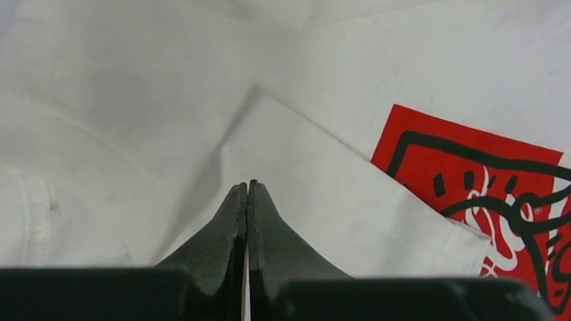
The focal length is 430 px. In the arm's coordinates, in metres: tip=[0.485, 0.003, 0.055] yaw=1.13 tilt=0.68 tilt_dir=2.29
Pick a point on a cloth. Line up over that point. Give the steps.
Cloth: pixel (110, 94)
Going straight down, the gripper lands at: (219, 160)
Error right in the picture ≈ -0.043 m
Error up in the picture ≈ 0.032 m
Picture right, in the arm's axes = (cos(yaw), sin(yaw)) = (cos(1.13), sin(1.13)) = (0.427, 0.904)
Picture up, in the arm's axes = (-sin(yaw), cos(yaw)) = (-0.904, 0.427)
Move = error right * picture right + error up * picture up = -0.043 * (0.427, 0.904) + 0.032 * (-0.904, 0.427) = (-0.047, -0.025) m
New position = tip + move = (0.485, 0.003) + (-0.047, -0.025) = (0.438, -0.022) m
Distance to move = sqrt((-0.047)^2 + (-0.025)^2) = 0.053 m
Already lined up (within 0.02 m)? 0.053 >= 0.02, so no
